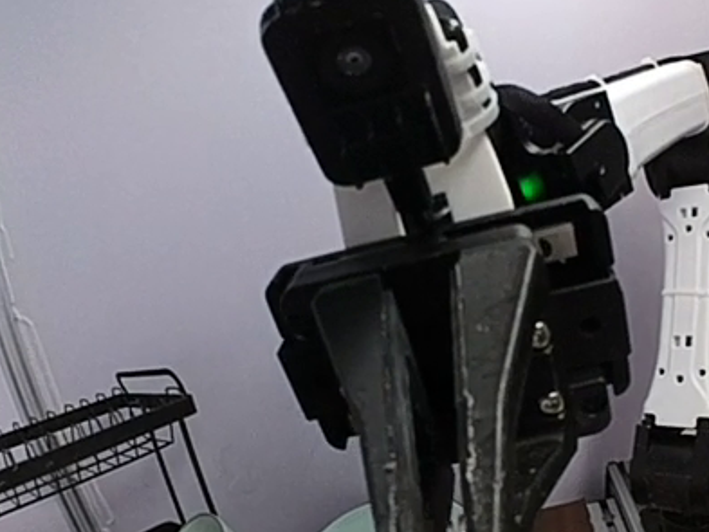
**Question:** am i right that pixel (352,363) is further from camera than pixel (488,211)
**Answer:** Nope.

**Question:** am i right that pixel (204,155) is further from camera than pixel (549,219)
**Answer:** Yep.

**Question:** am i right that pixel (336,166) is further from camera than pixel (89,329)
**Answer:** Nope.

**Question:** Estimate the camera's range to pixel (534,255). In centimeters, please. Leave out the unit.
**Answer:** 14.0

**Question:** Find the real distance, not the image one, between pixel (488,211) and pixel (534,255). In centimeters, please. Leave out the unit.
**Answer:** 3.7

**Question:** Next, the distance between pixel (204,155) and pixel (549,219). In centimeters, please. Leave out the unit.
**Answer:** 57.7

